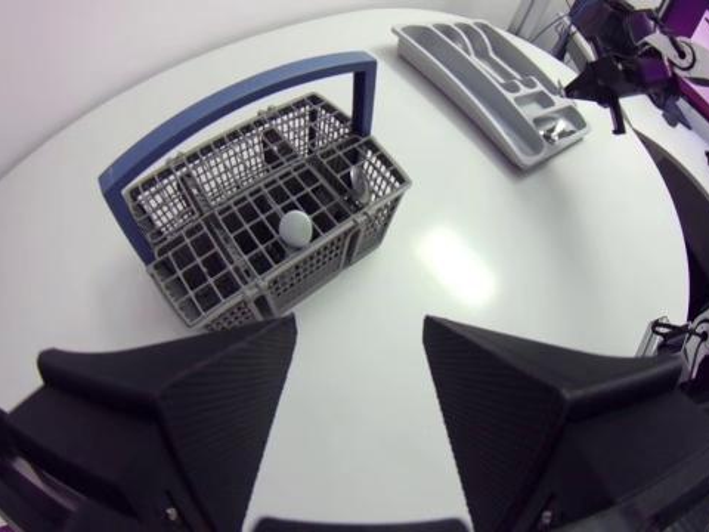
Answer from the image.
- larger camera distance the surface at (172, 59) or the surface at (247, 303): surface at (172, 59)
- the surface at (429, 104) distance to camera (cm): 50.0
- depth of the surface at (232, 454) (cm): 6.4
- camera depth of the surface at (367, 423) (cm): 31.0
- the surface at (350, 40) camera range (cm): 55.6
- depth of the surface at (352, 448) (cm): 29.8
